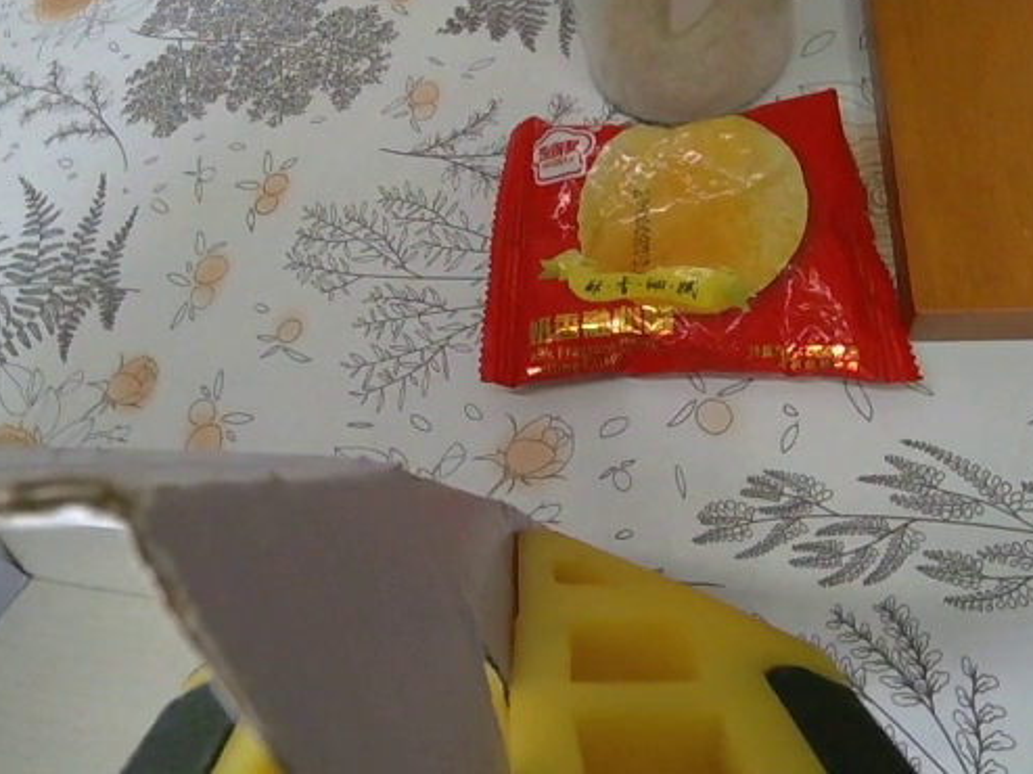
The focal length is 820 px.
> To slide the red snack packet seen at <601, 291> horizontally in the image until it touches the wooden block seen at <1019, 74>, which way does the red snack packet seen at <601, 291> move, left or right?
Right
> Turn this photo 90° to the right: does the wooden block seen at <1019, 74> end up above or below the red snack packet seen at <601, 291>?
Below
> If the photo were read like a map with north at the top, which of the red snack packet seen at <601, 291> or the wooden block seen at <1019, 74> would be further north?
The wooden block
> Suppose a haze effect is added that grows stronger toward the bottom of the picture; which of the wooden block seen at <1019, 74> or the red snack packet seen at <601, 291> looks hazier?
The red snack packet
